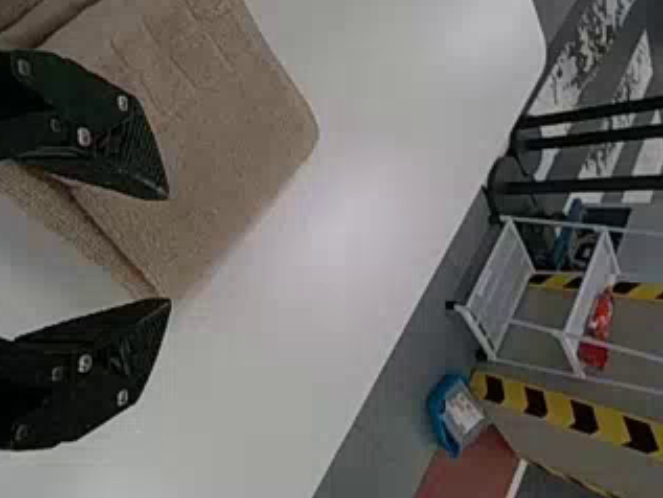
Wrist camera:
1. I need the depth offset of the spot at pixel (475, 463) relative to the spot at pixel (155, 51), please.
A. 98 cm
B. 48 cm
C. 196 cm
C. 196 cm
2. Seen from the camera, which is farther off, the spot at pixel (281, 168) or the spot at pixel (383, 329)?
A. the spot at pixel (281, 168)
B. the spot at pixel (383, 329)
B. the spot at pixel (383, 329)
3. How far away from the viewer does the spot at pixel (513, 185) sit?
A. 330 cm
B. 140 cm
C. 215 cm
C. 215 cm
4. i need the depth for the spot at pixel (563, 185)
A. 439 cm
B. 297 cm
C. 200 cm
C. 200 cm
